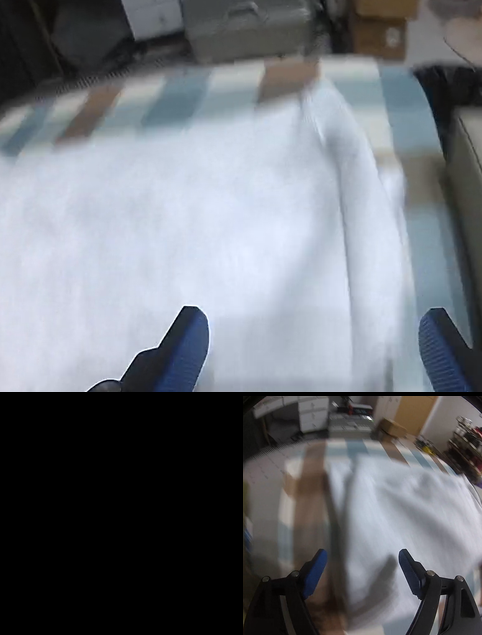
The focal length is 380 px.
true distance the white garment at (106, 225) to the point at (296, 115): 16.9 cm
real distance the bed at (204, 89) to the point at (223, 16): 99.3 cm
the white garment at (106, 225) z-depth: 27.0 cm
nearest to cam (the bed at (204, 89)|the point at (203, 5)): the bed at (204, 89)
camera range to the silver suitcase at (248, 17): 125.8 cm
